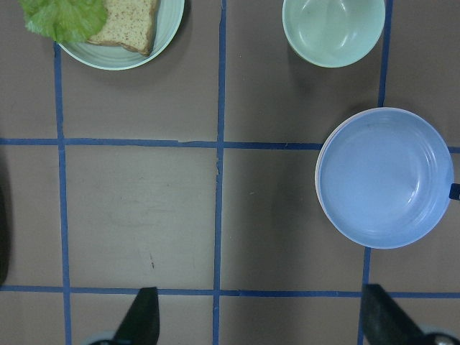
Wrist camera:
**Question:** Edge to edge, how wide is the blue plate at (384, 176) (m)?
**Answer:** 0.201 metres, roughly.

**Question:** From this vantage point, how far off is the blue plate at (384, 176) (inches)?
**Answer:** I'd say 20.2 inches.

